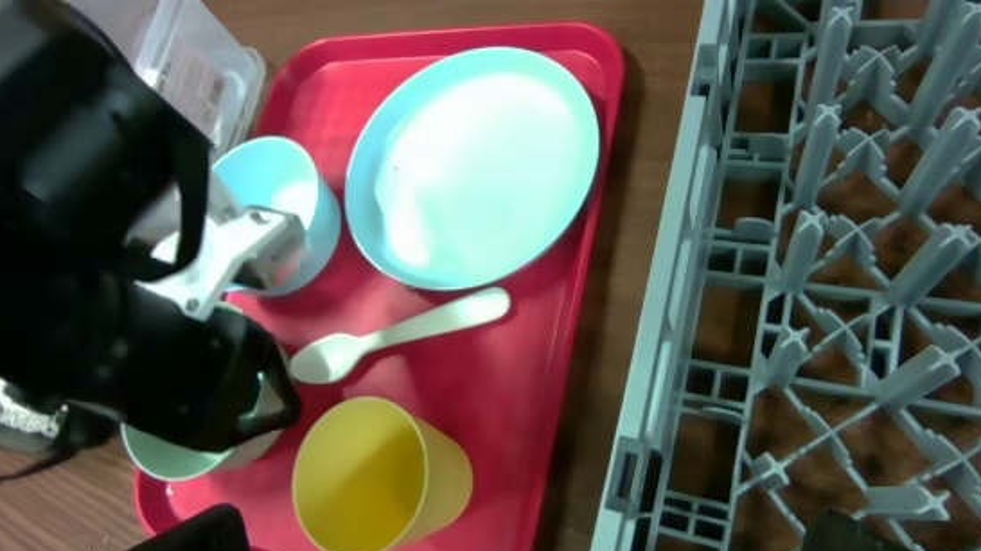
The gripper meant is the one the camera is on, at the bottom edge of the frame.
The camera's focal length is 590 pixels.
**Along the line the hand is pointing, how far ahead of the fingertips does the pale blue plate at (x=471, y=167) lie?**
34.9 cm.

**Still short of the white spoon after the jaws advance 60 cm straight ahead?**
Nope.

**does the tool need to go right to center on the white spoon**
Nope.

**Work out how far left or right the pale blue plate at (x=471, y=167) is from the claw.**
Left by 4.0 cm.

